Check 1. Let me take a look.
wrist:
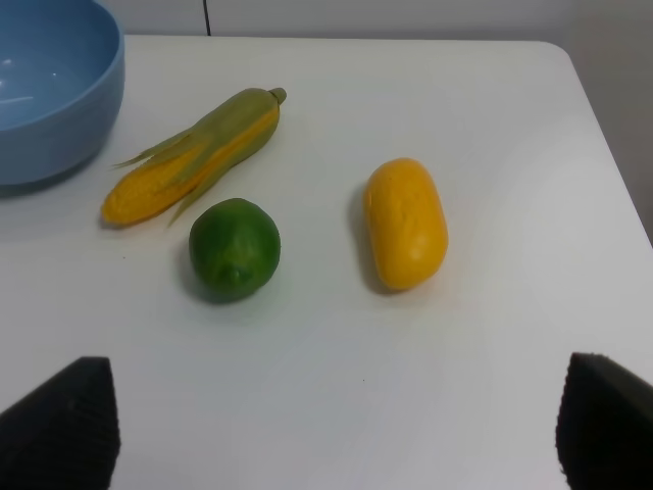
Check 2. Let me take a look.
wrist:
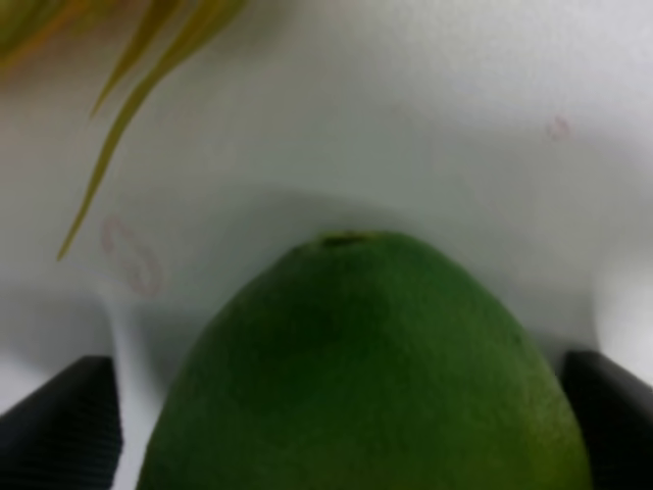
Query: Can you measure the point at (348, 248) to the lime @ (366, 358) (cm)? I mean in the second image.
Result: 2.2 cm.
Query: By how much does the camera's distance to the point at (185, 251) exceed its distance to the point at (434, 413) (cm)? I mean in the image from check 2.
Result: 3.5 cm.
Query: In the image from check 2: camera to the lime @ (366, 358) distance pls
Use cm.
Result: 8.3 cm.
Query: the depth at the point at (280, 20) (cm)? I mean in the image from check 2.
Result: 9.7 cm.
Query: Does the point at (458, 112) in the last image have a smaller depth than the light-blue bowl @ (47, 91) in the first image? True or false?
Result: True.
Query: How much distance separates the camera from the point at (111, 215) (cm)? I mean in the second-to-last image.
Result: 47.7 cm.
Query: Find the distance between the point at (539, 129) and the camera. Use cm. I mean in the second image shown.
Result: 10.1 cm.
